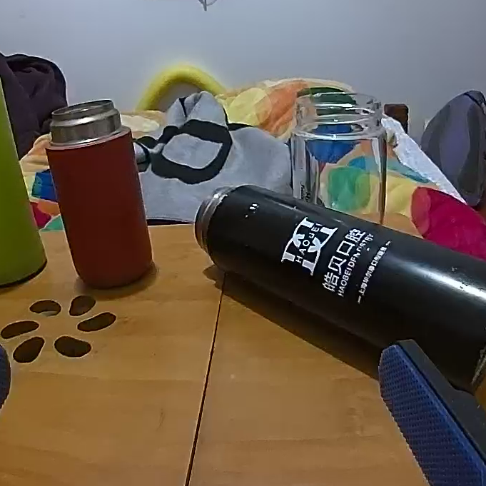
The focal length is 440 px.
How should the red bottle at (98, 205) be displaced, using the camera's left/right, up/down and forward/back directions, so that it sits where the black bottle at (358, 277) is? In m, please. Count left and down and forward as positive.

[-0.145, 0.038, -0.089]

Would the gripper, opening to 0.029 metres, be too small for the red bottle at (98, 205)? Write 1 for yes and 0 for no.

1

